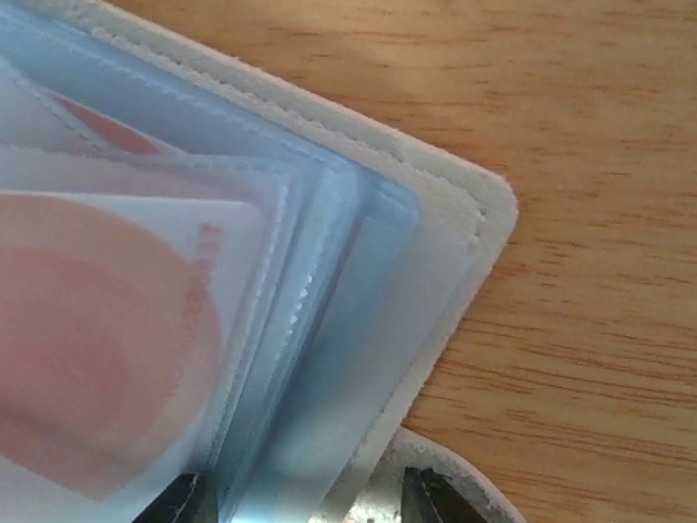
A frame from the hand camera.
Where along the depth axis is the spot at pixel (255,230), counting from the camera (centimeters)? Roughly is fine. Say it as you would aloud.
eight centimetres

What's the range from the camera to the spot at pixel (384,138) (centimeters)? Roughly is fine. Say it as you would aloud.
eight centimetres

need distance the spot at pixel (447,243) to the spot at pixel (487,445)
Give it in centimeters. Roughly is fine. Say it as you would aloud.
three centimetres

What's the straight distance from the spot at pixel (340,421) over to the spot at pixel (406,166) (centimeters)? Roughly is fine. Say it as you would aloud.
four centimetres

What's the straight distance from the spot at pixel (384,138) over to the spot at pixel (301,502) (centimeters)? Roughly is fine. Say it as you would aloud.
six centimetres

